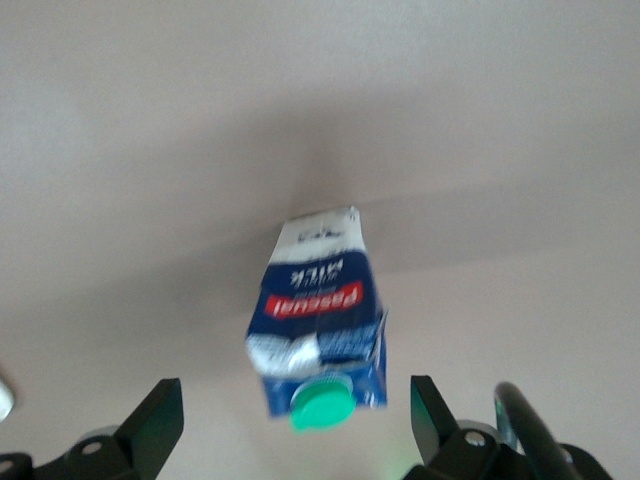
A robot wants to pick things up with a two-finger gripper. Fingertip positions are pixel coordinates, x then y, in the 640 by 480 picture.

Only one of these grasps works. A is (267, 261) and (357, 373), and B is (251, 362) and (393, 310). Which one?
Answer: B

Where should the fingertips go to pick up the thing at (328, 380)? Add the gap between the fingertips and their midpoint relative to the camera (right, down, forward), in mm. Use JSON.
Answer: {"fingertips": [[247, 353], [401, 359]], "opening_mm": 90, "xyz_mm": [1, 67, 224]}

